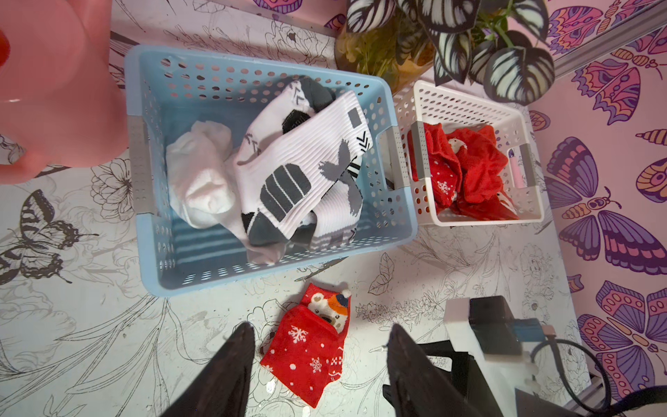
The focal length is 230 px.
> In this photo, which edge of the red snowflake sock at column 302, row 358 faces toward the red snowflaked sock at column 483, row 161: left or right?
right
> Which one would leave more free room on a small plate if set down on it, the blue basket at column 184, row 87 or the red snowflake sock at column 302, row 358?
the red snowflake sock
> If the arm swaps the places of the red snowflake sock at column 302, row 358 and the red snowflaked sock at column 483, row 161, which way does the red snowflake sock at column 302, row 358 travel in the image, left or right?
right
